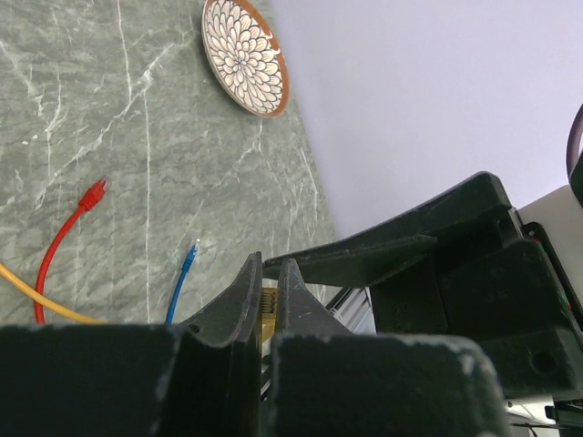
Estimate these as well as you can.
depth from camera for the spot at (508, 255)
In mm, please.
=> About 154 mm
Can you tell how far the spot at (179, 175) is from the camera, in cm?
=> About 46 cm
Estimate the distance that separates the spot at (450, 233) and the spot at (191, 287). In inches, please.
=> About 14 in
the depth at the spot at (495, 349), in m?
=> About 0.14 m
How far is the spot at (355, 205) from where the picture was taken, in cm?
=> About 80 cm
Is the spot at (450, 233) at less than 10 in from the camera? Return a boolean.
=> True
